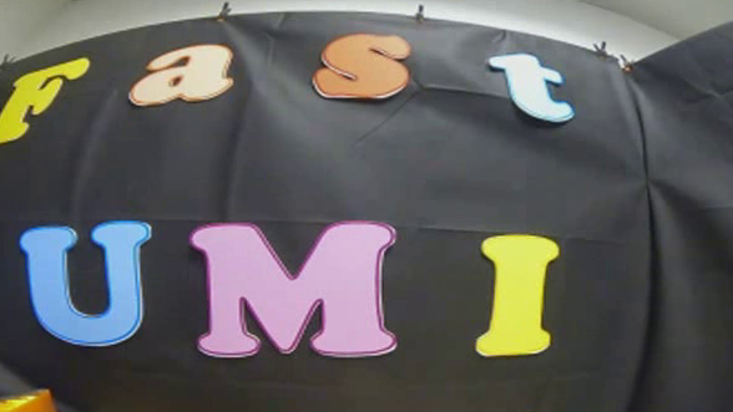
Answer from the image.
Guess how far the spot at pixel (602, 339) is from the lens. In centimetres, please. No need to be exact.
67 cm

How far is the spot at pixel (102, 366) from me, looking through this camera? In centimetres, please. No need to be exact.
58 cm

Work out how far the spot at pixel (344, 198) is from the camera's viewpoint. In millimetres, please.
682 mm

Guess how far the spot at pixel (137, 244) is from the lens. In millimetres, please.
659 mm

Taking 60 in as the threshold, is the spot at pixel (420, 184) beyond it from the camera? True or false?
False

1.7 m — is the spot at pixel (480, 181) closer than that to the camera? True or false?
True

